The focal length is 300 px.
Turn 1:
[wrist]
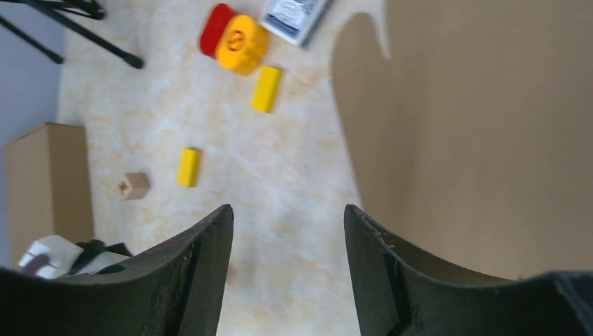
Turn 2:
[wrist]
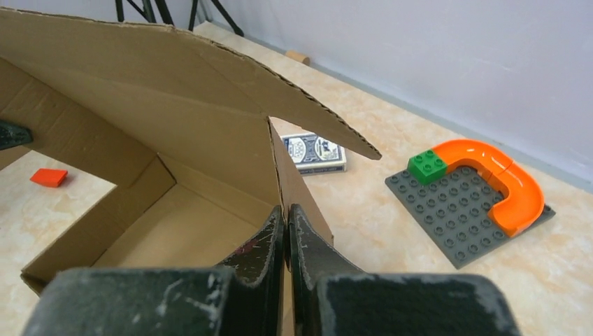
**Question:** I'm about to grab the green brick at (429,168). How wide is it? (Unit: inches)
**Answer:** 1.5

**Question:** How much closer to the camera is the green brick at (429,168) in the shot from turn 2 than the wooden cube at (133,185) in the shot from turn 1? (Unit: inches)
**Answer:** 3.3

